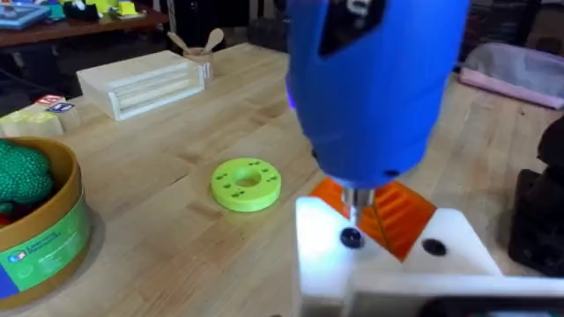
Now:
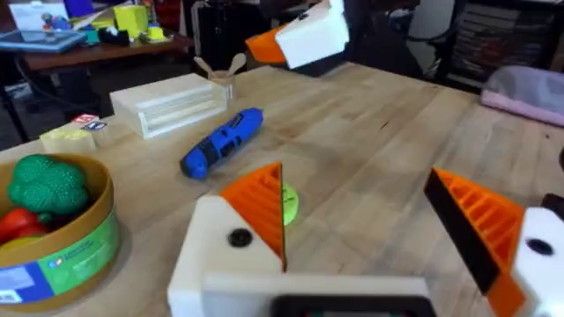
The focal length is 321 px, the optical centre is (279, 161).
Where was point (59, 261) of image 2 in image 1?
[21, 254]
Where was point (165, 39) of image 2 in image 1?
[137, 14]
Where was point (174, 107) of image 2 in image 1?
[147, 87]
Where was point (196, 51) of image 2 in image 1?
[171, 27]
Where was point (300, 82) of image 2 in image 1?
[280, 59]
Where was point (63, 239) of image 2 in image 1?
[24, 232]
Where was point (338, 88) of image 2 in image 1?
hidden
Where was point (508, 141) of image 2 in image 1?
[486, 118]
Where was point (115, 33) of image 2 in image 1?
[82, 7]
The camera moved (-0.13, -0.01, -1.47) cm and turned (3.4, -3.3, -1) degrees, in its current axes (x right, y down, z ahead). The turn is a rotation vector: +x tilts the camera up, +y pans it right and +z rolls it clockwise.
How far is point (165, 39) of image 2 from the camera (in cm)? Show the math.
Match in image 1: (137, 14)
Lens distortion: small
Without the rotation = (137, 14) rotated by (-3.4, 3.3, 1) degrees = (164, 37)
Shift in y = 37 - 39 = -2 px, too small to triangulate
Depth ≈ 154.8 cm
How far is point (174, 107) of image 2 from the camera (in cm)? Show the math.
Match in image 1: (147, 87)
Lens distortion: small
Without the rotation = (147, 87) rotated by (-3.4, 3.3, 1) degrees = (171, 106)
Shift in x = 171 - 174 = -3 px, too small to triangulate
Depth ≈ 61.6 cm
